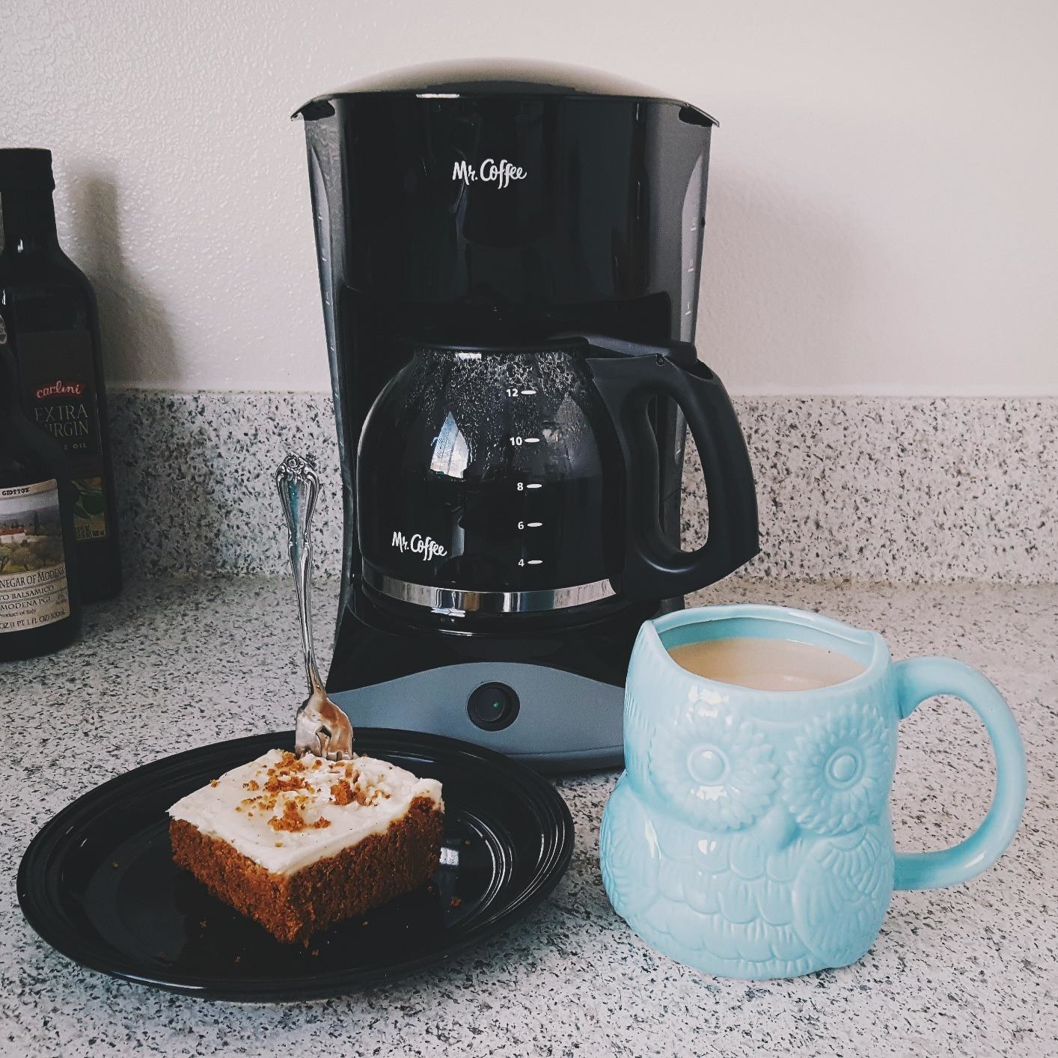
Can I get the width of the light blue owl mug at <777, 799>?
12.9 cm.
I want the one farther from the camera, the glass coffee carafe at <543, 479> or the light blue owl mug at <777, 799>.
The glass coffee carafe.
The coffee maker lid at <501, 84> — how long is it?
16.4 cm.
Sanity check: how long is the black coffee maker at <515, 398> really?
27.6 cm.
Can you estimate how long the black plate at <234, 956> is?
20.0 cm.
